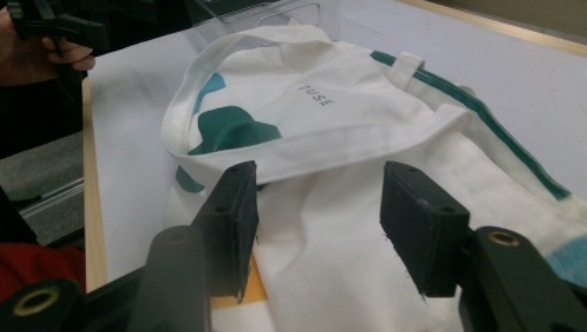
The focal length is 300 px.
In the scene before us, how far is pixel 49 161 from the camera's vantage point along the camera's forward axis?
1.449m

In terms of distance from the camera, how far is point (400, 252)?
87mm

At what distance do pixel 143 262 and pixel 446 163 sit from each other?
0.231 m

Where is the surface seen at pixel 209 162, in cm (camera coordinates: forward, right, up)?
(18.0, -5.0, 0.2)

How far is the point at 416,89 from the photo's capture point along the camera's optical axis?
25.3cm

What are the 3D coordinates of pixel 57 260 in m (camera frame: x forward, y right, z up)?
(0.319, -0.251, -0.102)

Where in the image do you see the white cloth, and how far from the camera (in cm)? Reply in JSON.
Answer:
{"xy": [324, 206], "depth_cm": 20.2}

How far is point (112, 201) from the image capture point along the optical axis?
0.267m

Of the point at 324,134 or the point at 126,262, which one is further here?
the point at 126,262

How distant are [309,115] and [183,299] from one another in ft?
0.603

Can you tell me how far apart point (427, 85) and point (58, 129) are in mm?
1558

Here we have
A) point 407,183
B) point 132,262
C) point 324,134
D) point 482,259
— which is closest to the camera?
point 482,259

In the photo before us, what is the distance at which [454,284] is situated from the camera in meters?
0.074

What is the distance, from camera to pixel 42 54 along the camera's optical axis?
325mm

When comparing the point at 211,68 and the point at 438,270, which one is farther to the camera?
the point at 211,68

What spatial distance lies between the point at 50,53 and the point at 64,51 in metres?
0.020

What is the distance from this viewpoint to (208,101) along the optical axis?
27.2cm

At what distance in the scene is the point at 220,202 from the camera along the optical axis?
3.00 inches
